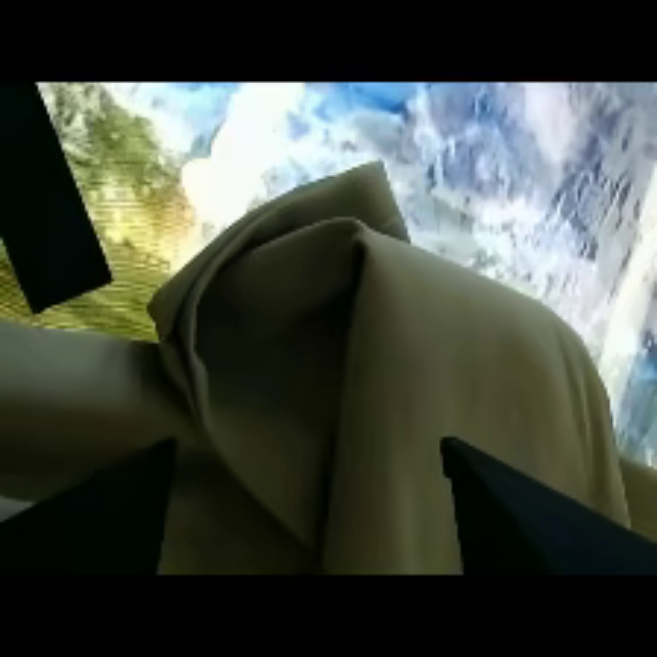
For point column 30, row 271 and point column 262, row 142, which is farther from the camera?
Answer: point column 262, row 142
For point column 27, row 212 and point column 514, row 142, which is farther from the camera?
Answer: point column 514, row 142
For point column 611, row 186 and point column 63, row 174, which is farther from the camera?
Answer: point column 611, row 186
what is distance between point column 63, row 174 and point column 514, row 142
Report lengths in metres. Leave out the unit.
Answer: 0.191
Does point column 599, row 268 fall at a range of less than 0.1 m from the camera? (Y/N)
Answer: N
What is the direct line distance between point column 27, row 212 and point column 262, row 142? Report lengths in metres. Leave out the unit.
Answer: 0.094
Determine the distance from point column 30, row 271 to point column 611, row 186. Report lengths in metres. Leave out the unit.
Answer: 0.257
